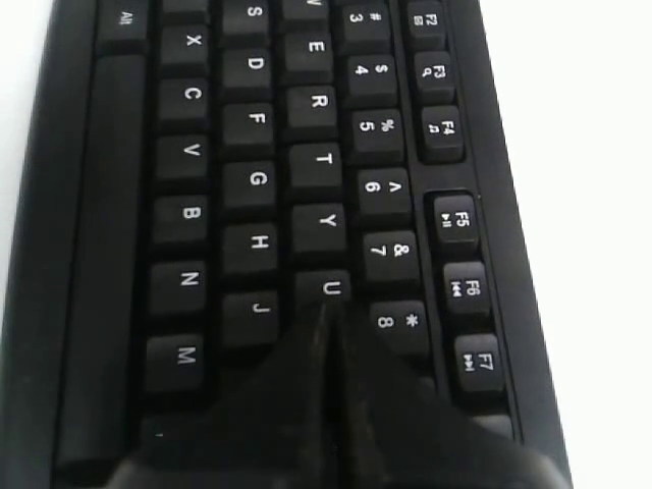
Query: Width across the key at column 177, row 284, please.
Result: 0.014 metres.
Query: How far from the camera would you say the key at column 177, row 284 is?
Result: 0.132 metres.
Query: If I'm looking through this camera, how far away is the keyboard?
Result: 0.144 metres.
